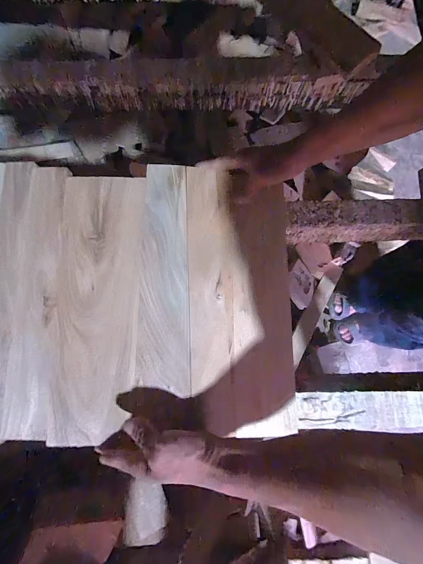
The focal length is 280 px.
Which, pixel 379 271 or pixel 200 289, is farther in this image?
pixel 379 271

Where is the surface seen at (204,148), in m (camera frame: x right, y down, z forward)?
(-0.030, -0.559, 1.115)

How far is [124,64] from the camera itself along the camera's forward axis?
3.470 ft

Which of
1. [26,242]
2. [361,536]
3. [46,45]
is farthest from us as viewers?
[46,45]

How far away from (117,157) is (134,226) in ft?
2.08

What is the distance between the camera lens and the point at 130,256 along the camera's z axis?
0.43 metres

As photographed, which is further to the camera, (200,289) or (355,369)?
(355,369)

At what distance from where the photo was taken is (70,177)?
441mm

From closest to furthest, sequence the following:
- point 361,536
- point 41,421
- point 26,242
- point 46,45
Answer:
point 361,536 < point 41,421 < point 26,242 < point 46,45

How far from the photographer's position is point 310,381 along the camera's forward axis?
936 millimetres

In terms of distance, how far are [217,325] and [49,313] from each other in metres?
0.25

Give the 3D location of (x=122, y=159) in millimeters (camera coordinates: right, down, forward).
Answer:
(-313, -429, 930)

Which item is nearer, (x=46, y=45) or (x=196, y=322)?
(x=196, y=322)

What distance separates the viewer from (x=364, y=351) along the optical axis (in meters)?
1.18

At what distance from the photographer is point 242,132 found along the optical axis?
112.1cm

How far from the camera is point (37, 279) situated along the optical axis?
423mm

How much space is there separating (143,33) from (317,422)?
134.7 centimetres

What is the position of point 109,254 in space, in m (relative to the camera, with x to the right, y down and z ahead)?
(-0.161, -0.045, 0.427)

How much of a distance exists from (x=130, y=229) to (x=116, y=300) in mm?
116

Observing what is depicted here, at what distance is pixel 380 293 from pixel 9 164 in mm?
1193

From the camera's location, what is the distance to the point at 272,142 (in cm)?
117.8

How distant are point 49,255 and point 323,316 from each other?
3.296ft

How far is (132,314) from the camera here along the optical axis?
421 mm
